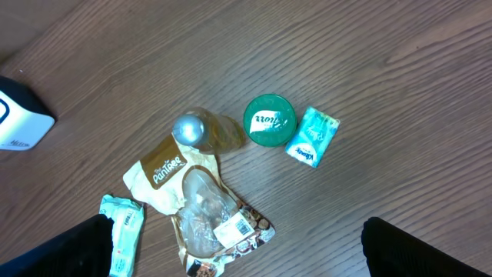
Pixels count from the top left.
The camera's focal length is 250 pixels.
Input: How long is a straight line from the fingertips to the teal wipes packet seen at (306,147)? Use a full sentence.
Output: Measured at the fingertips, my distance to the teal wipes packet seen at (306,147) is 27.3 centimetres.
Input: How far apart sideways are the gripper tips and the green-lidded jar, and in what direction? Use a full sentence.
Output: The sideways correction needed to align the end effector with the green-lidded jar is 3.1 centimetres right.
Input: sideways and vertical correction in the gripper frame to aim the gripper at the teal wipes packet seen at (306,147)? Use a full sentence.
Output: The sideways and vertical offset from the gripper's axis to the teal wipes packet seen at (306,147) is 8.6 centimetres right and 8.8 centimetres down.
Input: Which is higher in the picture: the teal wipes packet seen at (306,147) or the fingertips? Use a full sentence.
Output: In the picture, the teal wipes packet seen at (306,147) appears higher than the fingertips.
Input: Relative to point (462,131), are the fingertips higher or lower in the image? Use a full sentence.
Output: In the image, the fingertips appear lower than point (462,131).
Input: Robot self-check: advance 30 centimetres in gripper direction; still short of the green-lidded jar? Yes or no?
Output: No
